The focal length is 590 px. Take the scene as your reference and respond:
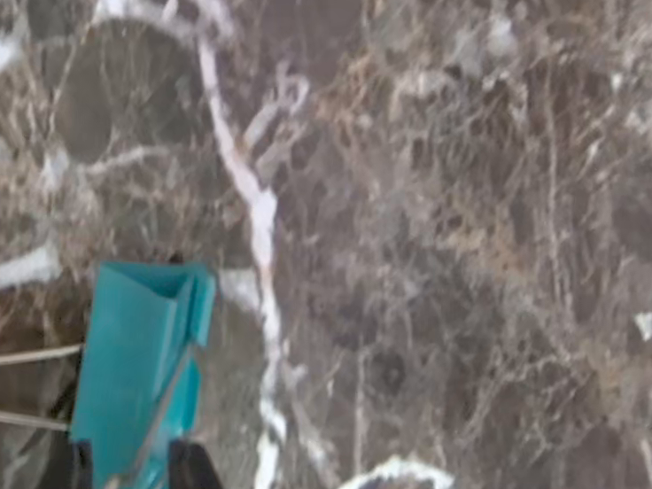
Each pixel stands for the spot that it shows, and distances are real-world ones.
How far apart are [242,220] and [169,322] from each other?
0.03 metres

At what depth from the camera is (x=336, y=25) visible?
142 millimetres

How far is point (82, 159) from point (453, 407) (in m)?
0.12

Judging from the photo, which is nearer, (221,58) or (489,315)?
(221,58)

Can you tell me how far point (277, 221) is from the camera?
142mm

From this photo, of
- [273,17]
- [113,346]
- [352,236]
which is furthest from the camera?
[352,236]

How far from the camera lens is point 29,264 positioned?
0.11 m

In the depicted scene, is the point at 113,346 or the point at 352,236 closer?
the point at 113,346

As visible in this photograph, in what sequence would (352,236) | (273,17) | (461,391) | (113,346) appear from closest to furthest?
1. (113,346)
2. (273,17)
3. (352,236)
4. (461,391)

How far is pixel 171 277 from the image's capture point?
117 millimetres

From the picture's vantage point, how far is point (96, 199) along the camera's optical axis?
113 millimetres

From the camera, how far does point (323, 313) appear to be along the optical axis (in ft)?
0.51

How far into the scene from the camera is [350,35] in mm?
146

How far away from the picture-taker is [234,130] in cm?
13.0

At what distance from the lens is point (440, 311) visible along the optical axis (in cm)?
18.1

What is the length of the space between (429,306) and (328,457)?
1.78 inches

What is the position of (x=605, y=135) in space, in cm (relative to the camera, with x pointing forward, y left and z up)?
(21.3, -8.0, 3.3)

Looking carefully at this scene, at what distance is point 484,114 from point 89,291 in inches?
4.57

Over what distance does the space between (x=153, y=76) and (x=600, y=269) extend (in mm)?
160

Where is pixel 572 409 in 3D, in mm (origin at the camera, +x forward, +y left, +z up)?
(226, -69, -44)

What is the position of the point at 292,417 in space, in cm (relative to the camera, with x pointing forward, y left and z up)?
(15.6, 1.0, -3.8)

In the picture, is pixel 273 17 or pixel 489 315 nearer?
pixel 273 17

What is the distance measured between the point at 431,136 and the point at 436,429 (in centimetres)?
7.5
